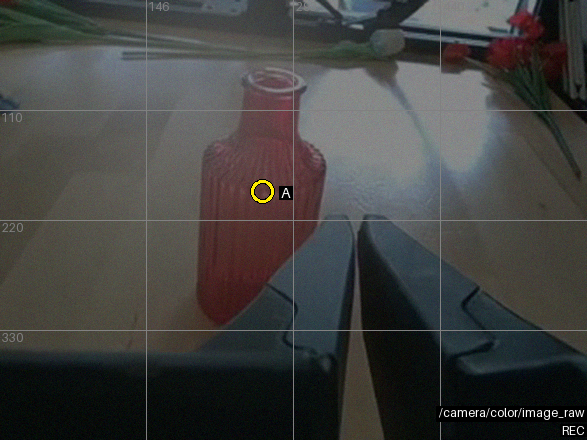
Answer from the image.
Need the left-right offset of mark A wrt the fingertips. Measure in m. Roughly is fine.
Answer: Left: 0.03 m
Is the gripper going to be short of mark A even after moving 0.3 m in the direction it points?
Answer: No
